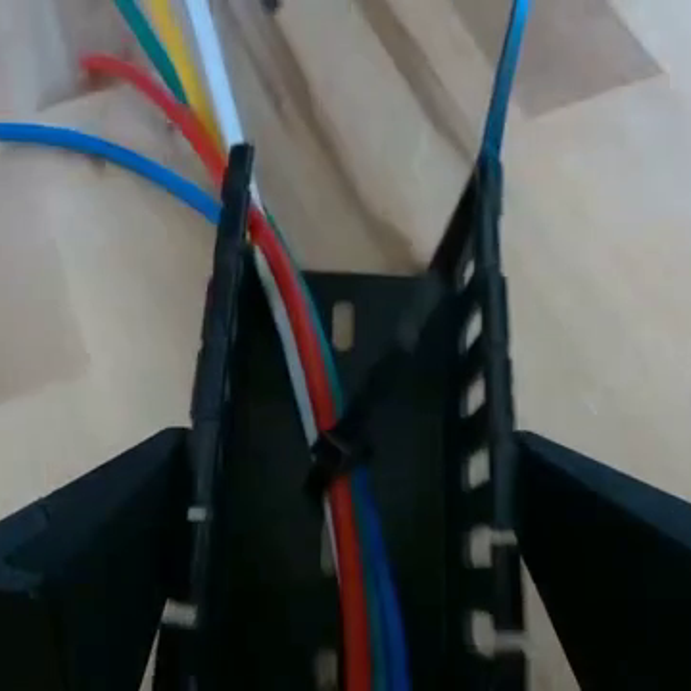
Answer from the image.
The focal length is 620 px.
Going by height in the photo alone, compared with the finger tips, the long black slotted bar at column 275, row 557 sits lower.
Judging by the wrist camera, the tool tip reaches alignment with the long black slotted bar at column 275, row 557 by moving down.
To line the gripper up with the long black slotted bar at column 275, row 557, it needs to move 0.6 inches to the left.
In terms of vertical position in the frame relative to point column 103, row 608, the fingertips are further up.
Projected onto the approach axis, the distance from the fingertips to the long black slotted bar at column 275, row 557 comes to 0.4 inches.
